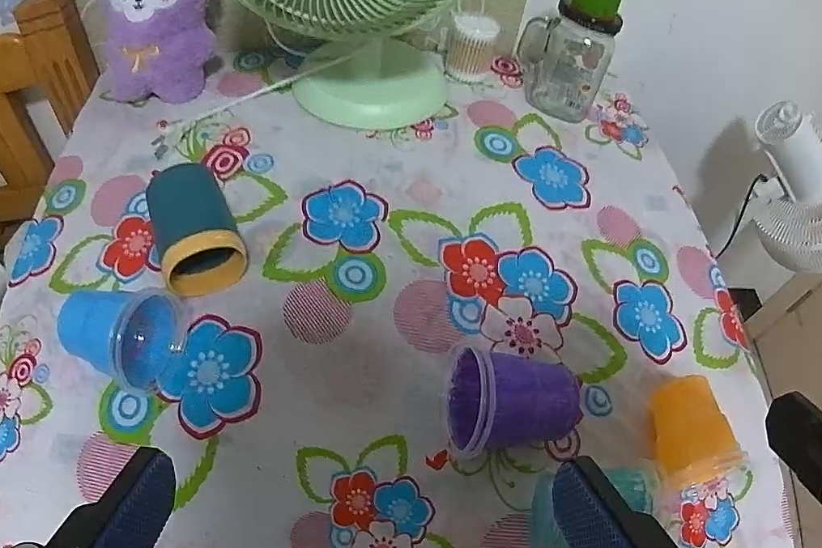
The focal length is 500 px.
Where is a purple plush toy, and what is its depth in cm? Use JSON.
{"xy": [158, 10], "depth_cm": 42.1}
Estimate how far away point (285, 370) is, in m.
0.362
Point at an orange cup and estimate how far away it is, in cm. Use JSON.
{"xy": [692, 426], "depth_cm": 28.9}
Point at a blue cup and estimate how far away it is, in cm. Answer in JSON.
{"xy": [117, 337], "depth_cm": 29.7}
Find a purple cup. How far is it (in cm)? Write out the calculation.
Location: (510, 406)
Endpoints: (514, 354), (514, 448)
Size in the image = 448 − 354 = 94 px
Physical size ≈ 5.9 cm
Distance = focal length × physical size / size in the image = 500 × 5.9 / 94 = 31.4 cm
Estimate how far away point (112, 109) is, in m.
0.512
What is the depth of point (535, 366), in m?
0.308
